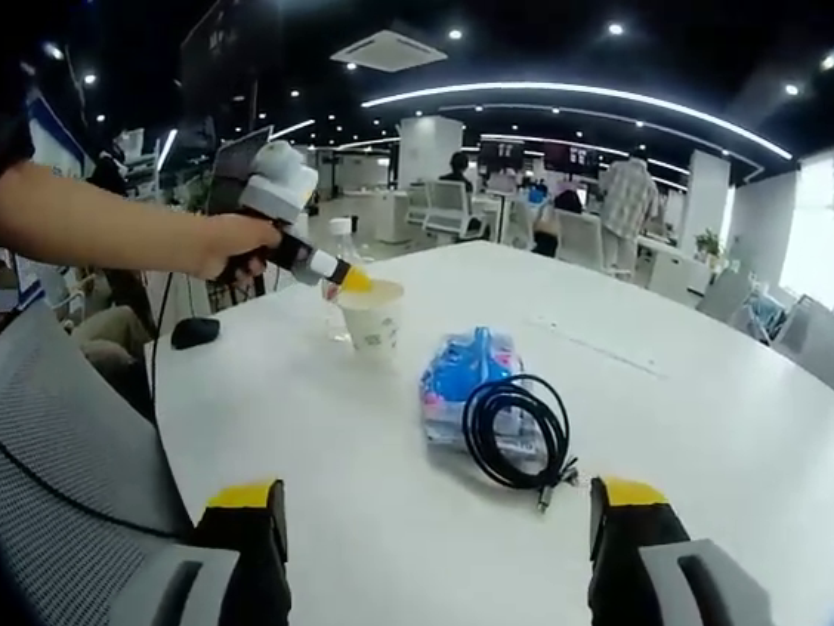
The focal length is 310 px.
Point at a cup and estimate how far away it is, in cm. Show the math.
Location: (373, 311)
Edge pixels: (343, 315), (399, 321)
Size in the image = sqrt((399 - 343)^2 + (321 - 315)^2) = 56 px
Actual size ≈ 7.2 cm
Depth = focal length * actual size / size in the image = 310 * 7.2 / 56 = 39.9 cm
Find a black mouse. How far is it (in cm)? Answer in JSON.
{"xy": [191, 332], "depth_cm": 40.5}
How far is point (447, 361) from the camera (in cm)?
39.5
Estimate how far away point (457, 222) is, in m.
2.82
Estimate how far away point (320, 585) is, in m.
0.16
